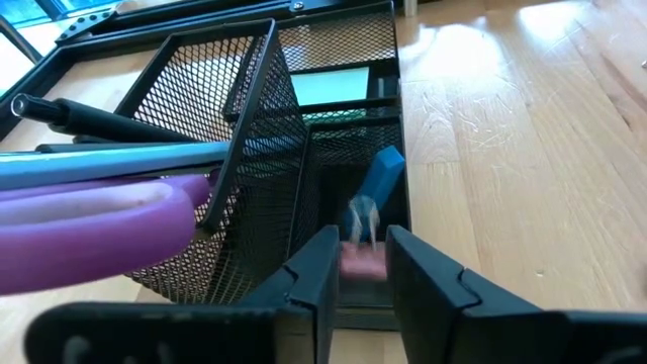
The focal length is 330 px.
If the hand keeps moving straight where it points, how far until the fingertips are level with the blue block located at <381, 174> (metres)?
Something like 0.055 metres.
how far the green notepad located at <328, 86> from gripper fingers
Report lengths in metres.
That's about 0.168 metres.
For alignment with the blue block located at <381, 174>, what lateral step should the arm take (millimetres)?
Roughly 17 millimetres to the right.
